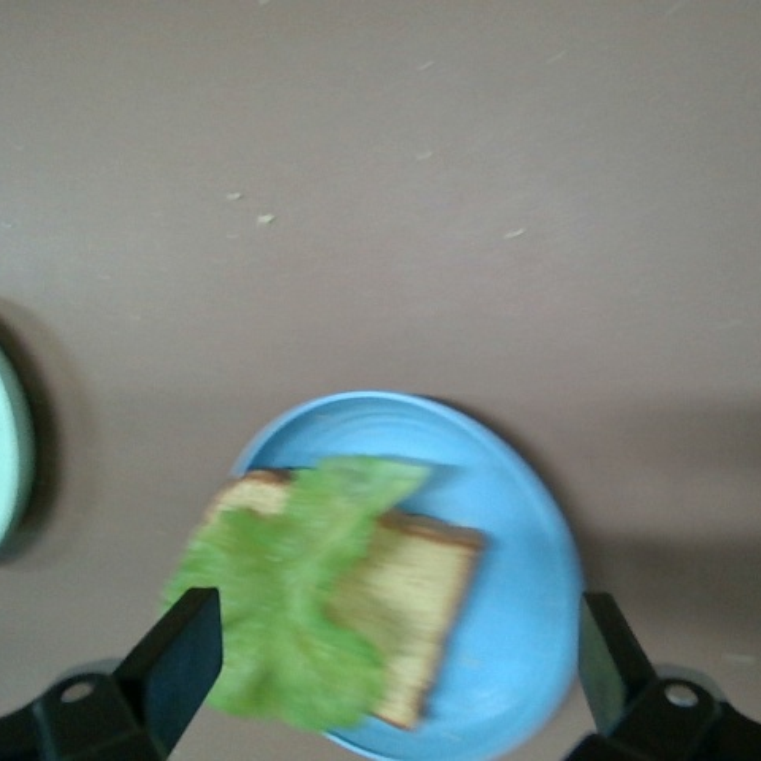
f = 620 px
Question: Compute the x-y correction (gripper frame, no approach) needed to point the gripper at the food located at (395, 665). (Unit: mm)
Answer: left 12 mm / down 90 mm

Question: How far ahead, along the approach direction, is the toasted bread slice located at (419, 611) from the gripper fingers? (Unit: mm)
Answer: 120 mm

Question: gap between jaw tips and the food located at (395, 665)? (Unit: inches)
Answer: 5.9 in

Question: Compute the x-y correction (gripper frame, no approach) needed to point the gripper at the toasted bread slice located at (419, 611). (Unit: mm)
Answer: left 1 mm / down 62 mm

